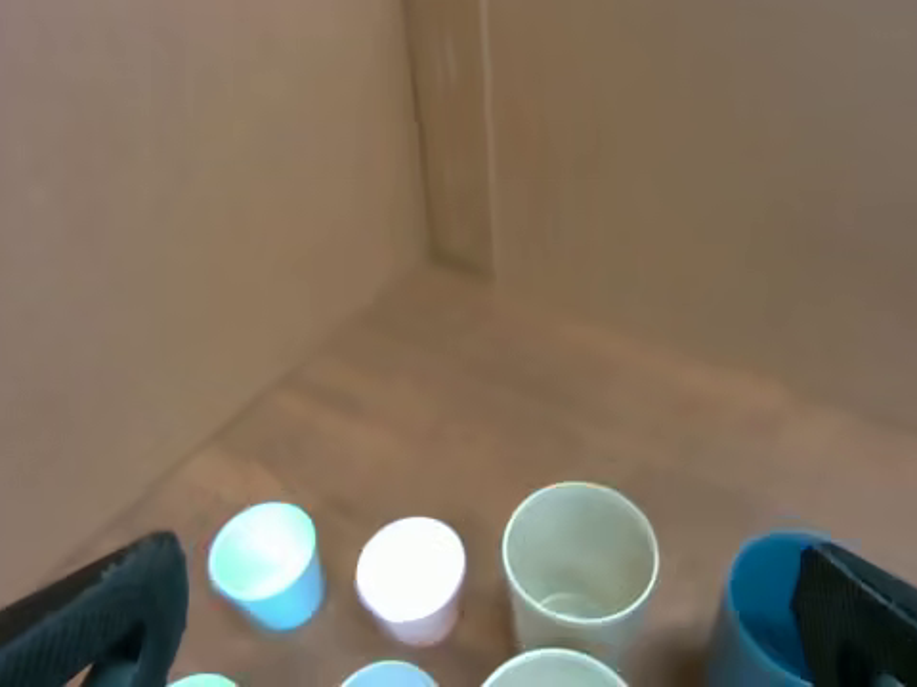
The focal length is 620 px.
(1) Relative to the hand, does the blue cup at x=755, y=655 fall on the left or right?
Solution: right
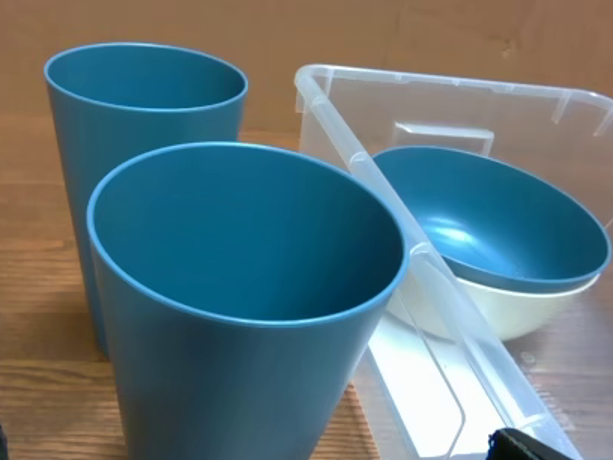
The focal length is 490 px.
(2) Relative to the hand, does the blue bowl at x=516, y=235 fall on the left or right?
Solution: right
